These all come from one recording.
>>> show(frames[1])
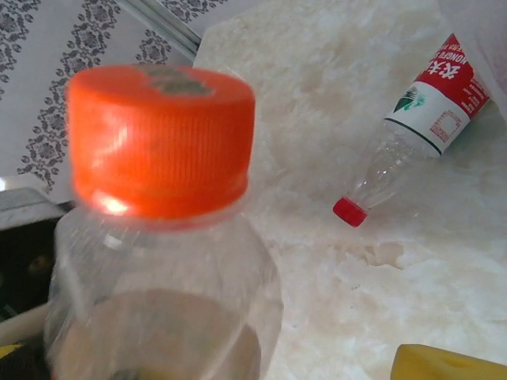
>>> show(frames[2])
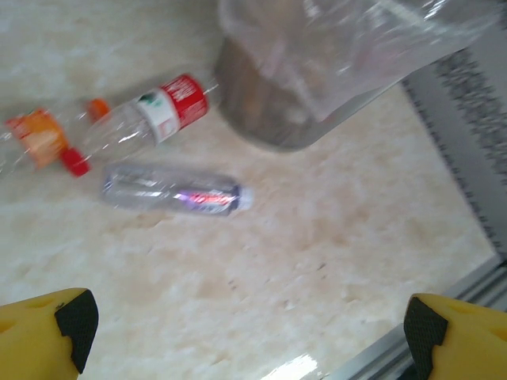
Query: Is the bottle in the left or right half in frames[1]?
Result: right
